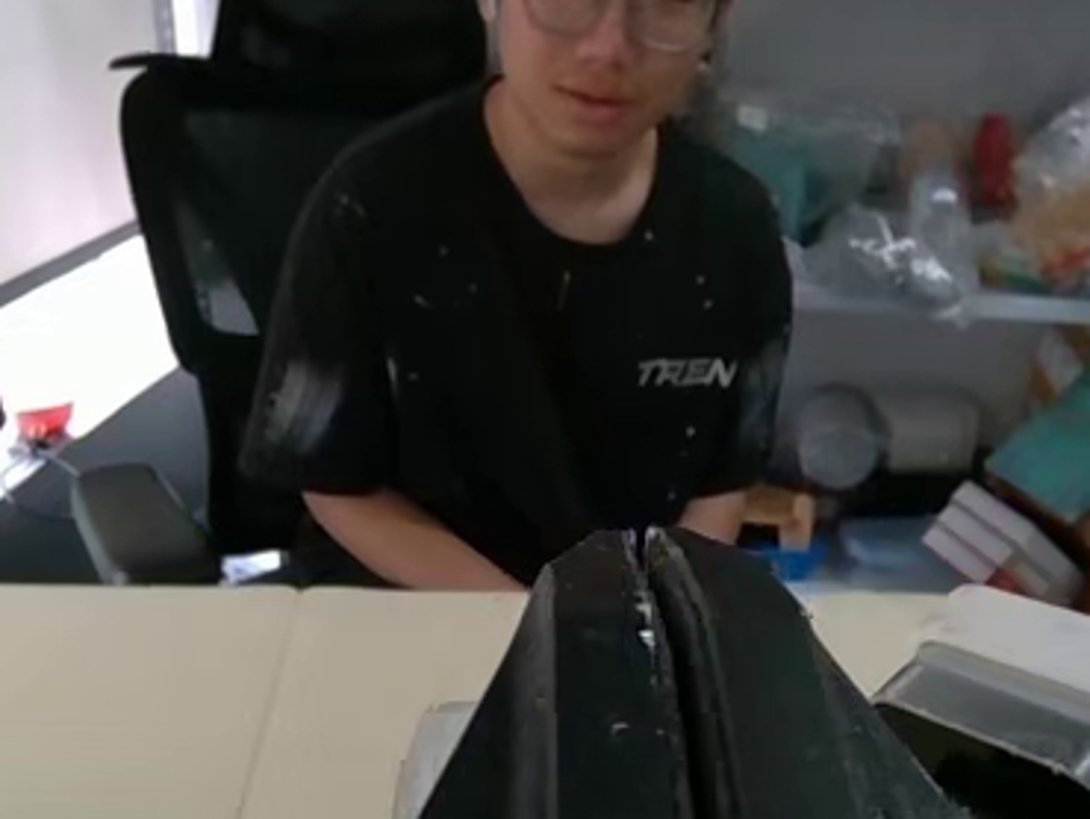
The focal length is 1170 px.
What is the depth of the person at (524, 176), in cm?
90.4
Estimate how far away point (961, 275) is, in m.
1.514
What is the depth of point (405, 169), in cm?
85.2
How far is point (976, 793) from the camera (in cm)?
16.1
